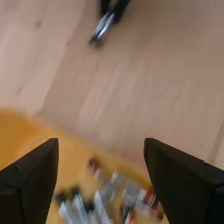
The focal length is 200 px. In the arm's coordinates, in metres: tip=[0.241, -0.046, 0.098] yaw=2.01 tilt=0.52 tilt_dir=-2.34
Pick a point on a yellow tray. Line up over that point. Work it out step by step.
Yellow tray: pixel (3, 149)
Going straight down, the gripper lands at: (116, 145)
Error right in the picture ≈ -0.119 m
Error up in the picture ≈ -0.004 m
Picture right, in the arm's axes = (cos(yaw), sin(yaw)) = (cos(2.01), sin(2.01)) = (-0.425, 0.905)
Picture up, in the arm's axes = (-sin(yaw), cos(yaw)) = (-0.905, -0.425)
Move = error right · picture right + error up · picture up = -0.119 · (-0.425, 0.905) + (-0.004) · (-0.905, -0.425) = (0.054, -0.106) m
Goal = tip + move = (0.241, -0.046) + (0.054, -0.106) = (0.295, -0.152) m
Distance to move = √(0.054² + (-0.106)²) = 0.119 m
Lined up before moving (within 0.02 m)? 0.119 ≥ 0.02, so no
